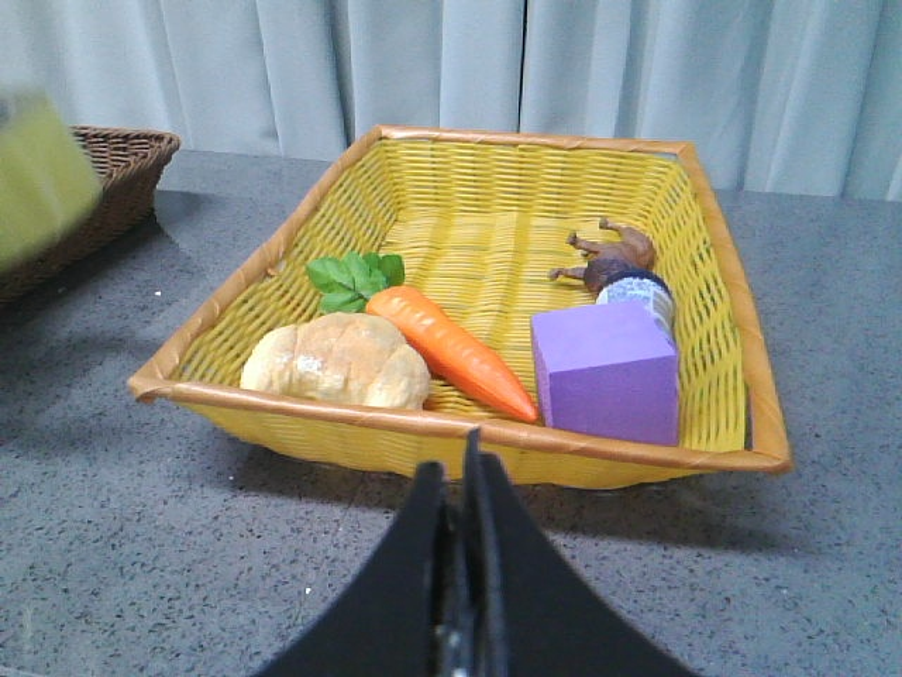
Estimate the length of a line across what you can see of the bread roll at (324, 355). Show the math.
Real span ≈ 9.2 cm
Edges: (255, 348), (426, 367)
Span in pixels = sqrt((426 - 255)^2 + (367 - 348)^2) = 172 px
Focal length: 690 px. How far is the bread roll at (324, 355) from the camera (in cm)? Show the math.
Distance from the camera = focal length * real span / span in pixels = 690 * 9.2 / 172 = 36.9 cm
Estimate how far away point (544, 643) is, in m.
0.065
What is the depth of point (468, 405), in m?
0.391
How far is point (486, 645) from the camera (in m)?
0.071
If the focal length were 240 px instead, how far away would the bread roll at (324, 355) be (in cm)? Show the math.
Distance from the camera = focal length * real span / span in pixels = 240 * 9.2 / 172 = 12.8 cm
